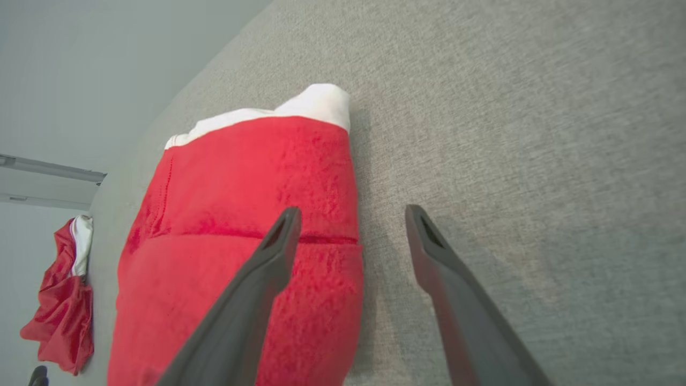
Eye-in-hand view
Between pixel (298,85) and pixel (74,339), which is further from where the shot was taken?
Answer:
Pixel (74,339)
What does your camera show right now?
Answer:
A red, plush fabric item with a white edge lies on a grey textured surface in front of two dark gripper fingers, with another red and white item off to the left.
Am I right that the red cloth at (241,215) is closer to the camera than pixel (88,45), or not?
Answer:
Yes
Who's farther from the camera here, pixel (370,221) or pixel (482,124)?
Answer:
Pixel (370,221)
what is distance of pixel (546,115) to the camera
[inches]
Answer:
4.2 inches
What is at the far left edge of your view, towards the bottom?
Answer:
A crumpled red and white fabric item
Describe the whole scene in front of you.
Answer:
A grey, fabric-like surface fills most of the view, with a soft red item trimmed in white lying on it. Two dark gripper fingers reach in from the bottom. On the left, beyond the surface's edge, there is a paler grey area and a second red and white fabric item.
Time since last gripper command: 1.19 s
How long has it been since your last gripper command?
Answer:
1.19 s
